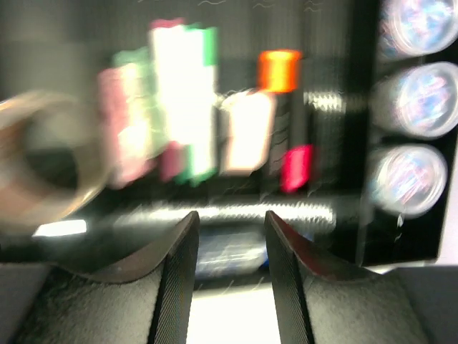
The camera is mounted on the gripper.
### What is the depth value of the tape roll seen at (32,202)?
202 mm.

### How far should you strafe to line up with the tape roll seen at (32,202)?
146 mm to the left.

